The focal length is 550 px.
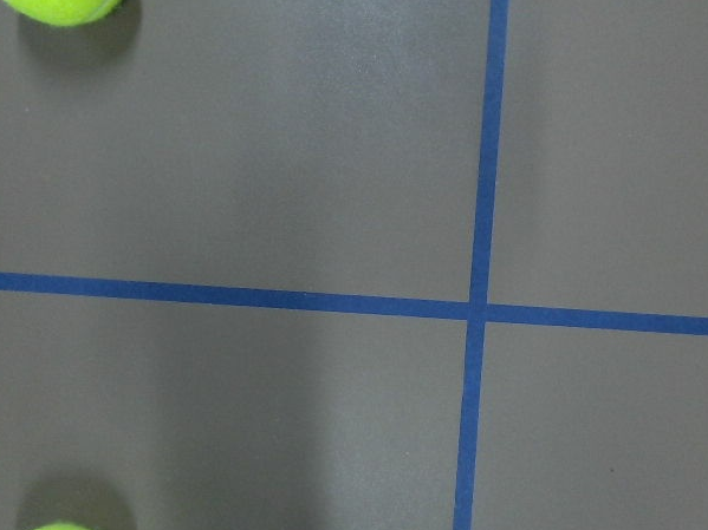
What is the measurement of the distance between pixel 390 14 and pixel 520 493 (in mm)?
279

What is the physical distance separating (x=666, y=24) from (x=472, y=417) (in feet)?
0.80

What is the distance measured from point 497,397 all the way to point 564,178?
128 mm

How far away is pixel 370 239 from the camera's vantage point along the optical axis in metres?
0.30

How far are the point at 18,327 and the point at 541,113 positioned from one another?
1.036 feet

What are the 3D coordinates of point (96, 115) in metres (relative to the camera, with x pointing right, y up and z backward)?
(-0.143, 0.083, -0.305)

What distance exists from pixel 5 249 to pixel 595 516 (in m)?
0.36

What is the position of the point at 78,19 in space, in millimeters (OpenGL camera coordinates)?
(-138, 124, -277)

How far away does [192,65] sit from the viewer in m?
0.30

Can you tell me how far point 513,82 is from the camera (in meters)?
0.30

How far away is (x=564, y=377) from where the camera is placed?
0.30 meters

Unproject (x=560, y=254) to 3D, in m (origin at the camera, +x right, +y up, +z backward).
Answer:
(0.115, 0.006, -0.303)

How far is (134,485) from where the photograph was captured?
309mm

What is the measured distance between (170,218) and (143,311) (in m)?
0.05

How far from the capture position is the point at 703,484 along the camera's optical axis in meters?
0.30

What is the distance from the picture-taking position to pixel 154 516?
0.31 m

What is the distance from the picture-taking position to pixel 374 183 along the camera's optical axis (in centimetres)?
30.4

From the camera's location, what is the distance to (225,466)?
0.31m
